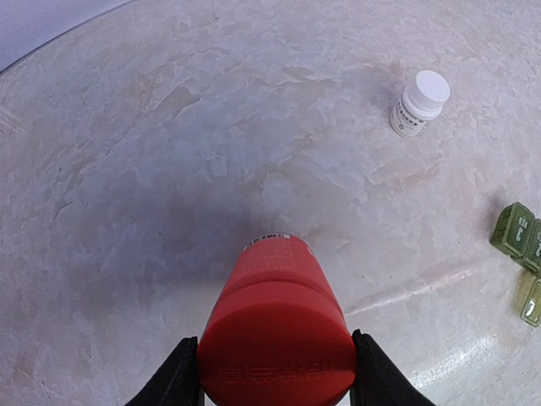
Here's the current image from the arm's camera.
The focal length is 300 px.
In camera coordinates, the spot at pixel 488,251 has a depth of 209 millimeters.
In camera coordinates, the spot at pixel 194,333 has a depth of 204 millimeters.
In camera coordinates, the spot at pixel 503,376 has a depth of 180 millimeters.
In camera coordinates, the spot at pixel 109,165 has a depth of 240 millimeters.
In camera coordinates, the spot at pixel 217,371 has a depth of 79 millimeters.
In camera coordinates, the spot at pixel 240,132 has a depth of 242 millimeters.
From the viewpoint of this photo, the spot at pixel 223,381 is 79 millimeters away.
